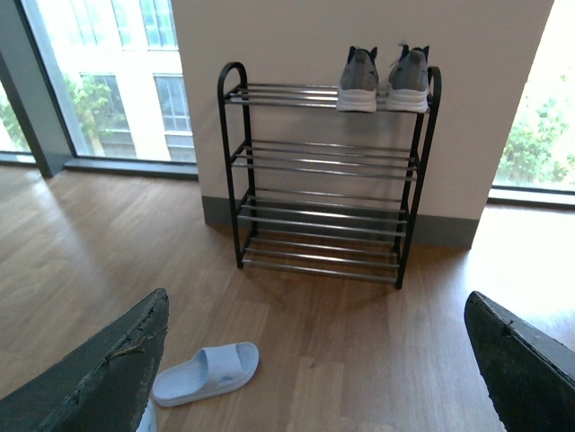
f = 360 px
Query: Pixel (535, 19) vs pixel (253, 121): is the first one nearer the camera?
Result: yes
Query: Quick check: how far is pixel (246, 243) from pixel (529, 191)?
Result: approx. 114 cm
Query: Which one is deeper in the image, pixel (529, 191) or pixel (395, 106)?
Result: pixel (529, 191)
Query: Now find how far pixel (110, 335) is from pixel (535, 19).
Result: approx. 106 cm
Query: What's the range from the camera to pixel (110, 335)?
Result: approx. 8 cm
